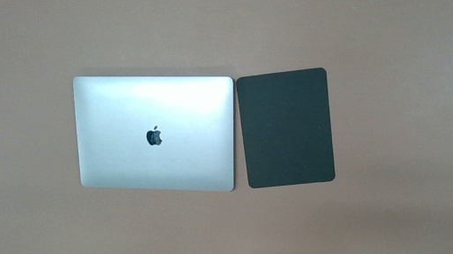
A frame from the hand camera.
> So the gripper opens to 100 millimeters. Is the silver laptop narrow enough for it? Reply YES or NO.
NO.
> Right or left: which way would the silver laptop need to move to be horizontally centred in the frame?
right
